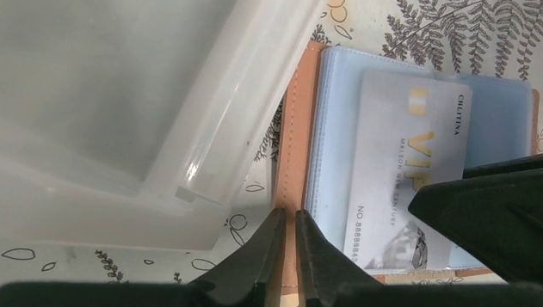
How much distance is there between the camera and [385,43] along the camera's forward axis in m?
0.172

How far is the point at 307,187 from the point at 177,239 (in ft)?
0.230

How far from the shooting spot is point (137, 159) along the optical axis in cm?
13.5

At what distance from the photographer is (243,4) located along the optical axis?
0.148m

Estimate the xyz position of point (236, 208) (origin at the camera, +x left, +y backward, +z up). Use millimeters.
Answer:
(14, -148, -22)

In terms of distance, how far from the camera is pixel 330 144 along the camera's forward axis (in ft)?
0.497

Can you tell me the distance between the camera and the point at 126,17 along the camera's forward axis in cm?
13.4

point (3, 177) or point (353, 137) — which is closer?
point (3, 177)

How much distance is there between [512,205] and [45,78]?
6.55 inches

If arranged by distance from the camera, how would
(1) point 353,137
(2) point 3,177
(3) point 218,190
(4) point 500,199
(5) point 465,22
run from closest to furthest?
(2) point 3,177, (3) point 218,190, (4) point 500,199, (1) point 353,137, (5) point 465,22

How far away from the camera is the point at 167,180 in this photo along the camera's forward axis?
9.5 cm

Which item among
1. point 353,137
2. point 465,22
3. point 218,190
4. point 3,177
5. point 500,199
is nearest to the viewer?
point 3,177

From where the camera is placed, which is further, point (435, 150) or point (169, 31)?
point (435, 150)

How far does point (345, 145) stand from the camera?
0.154m

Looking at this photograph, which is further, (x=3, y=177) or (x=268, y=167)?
(x=268, y=167)

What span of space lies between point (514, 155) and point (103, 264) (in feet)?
0.652

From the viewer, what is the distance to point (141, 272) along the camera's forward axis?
13.5cm

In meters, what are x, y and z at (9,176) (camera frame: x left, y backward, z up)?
(0.038, -0.056, -0.003)

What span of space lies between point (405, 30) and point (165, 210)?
0.477ft

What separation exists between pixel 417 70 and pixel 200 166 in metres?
0.121

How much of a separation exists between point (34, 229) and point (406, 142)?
0.141 metres

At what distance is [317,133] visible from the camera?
152 millimetres

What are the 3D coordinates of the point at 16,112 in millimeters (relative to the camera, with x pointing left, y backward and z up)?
(81, -123, 13)
